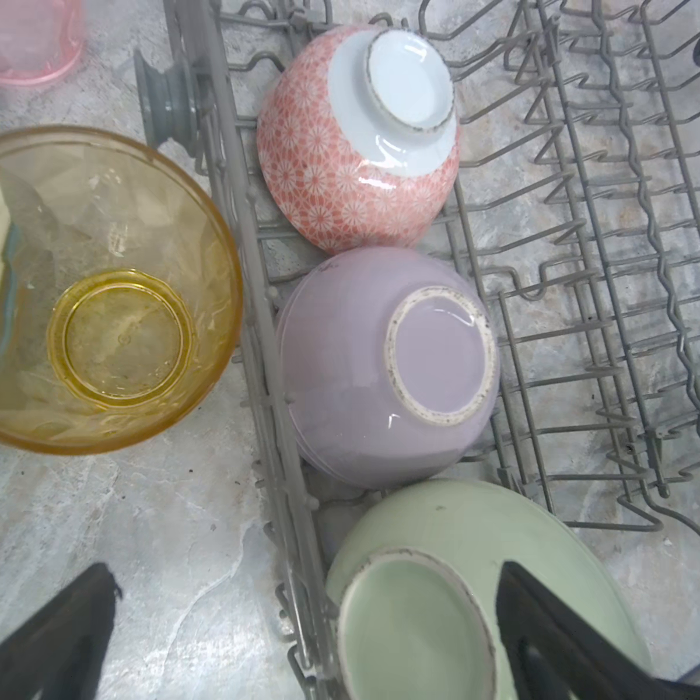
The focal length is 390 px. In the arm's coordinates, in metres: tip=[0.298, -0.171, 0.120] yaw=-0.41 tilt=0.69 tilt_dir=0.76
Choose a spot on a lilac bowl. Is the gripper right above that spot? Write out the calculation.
Lilac bowl: pixel (386, 336)
Going straight down, the gripper lands at: (235, 504)
Gap right in the image ≈ 0.043 m
Gap up in the image ≈ 0.066 m
Image right, in the arm's axes = (cos(yaw), sin(yaw)) = (cos(-0.41), sin(-0.41)) = (0.917, -0.399)
Image up, in the arm's axes = (-sin(yaw), cos(yaw)) = (0.399, 0.917)
Move = gap right × image right + gap up × image up = 0.043 × (0.917, -0.399) + 0.066 × (0.399, 0.917) = (0.066, 0.043) m
Goal = tip + move = (0.298, -0.171) + (0.066, 0.043) = (0.364, -0.128) m
Distance to move = √(0.066² + 0.043²) = 0.079 m
Lined up (within 0.02 m)? 0.079 ≥ 0.02, so no
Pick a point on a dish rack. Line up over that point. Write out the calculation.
Dish rack: pixel (647, 224)
Going straight down, the gripper lands at: (235, 504)
Gap right in the image ≈ 0.332 m
Gap up in the image ≈ 0.188 m
Image right, in the arm's axes = (cos(yaw), sin(yaw)) = (cos(-0.41), sin(-0.41)) = (0.917, -0.399)
Image up, in the arm's axes = (-sin(yaw), cos(yaw)) = (0.399, 0.917)
Move = gap right × image right + gap up × image up = 0.332 × (0.917, -0.399) + 0.188 × (0.399, 0.917) = (0.379, 0.040) m
Goal = tip + move = (0.298, -0.171) + (0.379, 0.040) = (0.677, -0.131) m
Distance to move = √(0.379² + 0.040²) = 0.381 m
Lined up already (within 0.02 m)? 0.381 ≥ 0.02, so no
